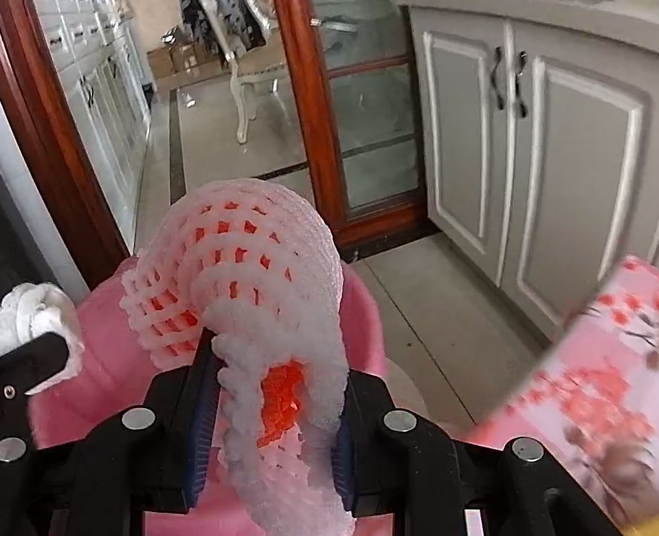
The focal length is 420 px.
Could you estimate how far point (455,88) is from the camera? Give it in millimetres.
895 mm
Find the distance between point (428,234) and the camera. Give it in millimetres.
1422 mm
At what distance from the camera does point (316,14) appear? Give it in millimetres.
1018 mm
distance camera point (582,448)
Give it in millimetres.
222 mm
